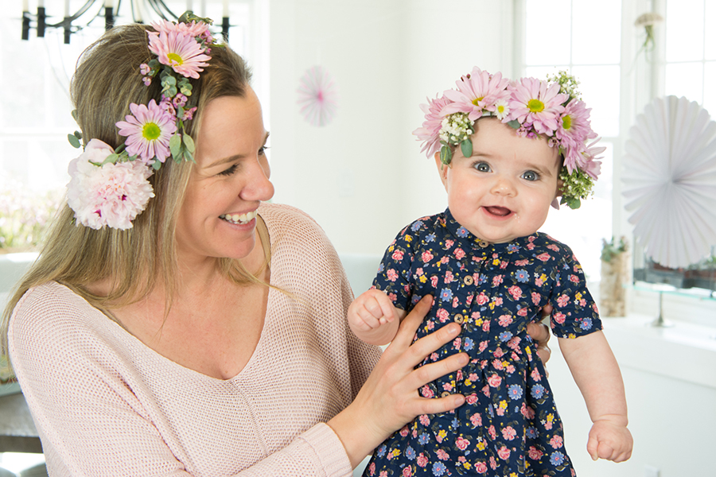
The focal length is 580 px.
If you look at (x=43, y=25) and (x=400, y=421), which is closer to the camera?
(x=400, y=421)

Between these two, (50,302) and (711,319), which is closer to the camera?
(50,302)

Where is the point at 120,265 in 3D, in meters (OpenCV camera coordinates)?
(-0.50, 0.06, 1.23)

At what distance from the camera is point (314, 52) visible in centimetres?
376

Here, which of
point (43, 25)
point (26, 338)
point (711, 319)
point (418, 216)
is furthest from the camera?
point (418, 216)

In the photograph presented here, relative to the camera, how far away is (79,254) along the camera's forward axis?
1244 millimetres

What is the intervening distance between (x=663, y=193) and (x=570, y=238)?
2.48 feet

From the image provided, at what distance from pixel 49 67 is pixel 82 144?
332cm

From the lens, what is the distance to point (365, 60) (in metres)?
3.81

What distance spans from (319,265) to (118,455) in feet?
1.95

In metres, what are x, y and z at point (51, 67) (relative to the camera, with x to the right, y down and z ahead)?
(-2.11, -1.17, 4.01)

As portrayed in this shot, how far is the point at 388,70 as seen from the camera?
12.6ft

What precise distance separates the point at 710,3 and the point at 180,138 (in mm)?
2194

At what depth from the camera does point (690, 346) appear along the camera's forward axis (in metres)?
2.17

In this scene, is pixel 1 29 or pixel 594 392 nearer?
pixel 594 392

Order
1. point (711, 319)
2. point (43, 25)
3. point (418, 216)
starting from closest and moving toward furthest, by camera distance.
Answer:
1. point (43, 25)
2. point (711, 319)
3. point (418, 216)

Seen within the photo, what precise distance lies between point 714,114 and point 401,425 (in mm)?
1778

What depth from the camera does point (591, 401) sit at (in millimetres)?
1134

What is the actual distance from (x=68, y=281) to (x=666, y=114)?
7.09 feet

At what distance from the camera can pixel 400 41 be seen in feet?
12.5

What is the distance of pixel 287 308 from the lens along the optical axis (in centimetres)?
134

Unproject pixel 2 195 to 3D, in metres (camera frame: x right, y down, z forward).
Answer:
(-2.26, -0.28, 3.72)

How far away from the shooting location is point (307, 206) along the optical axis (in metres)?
3.92
